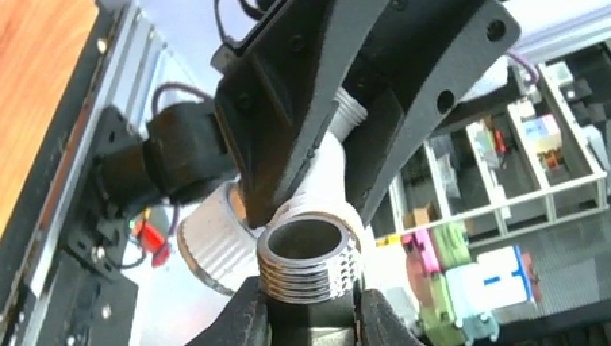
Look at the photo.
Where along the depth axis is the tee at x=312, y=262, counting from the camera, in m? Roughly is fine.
0.12 m
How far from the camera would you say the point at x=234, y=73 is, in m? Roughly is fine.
0.23 m
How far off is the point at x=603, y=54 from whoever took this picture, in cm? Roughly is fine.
480 cm
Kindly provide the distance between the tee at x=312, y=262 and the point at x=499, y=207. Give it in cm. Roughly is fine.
436 cm
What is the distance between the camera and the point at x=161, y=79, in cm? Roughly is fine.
79 cm
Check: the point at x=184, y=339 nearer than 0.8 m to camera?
yes
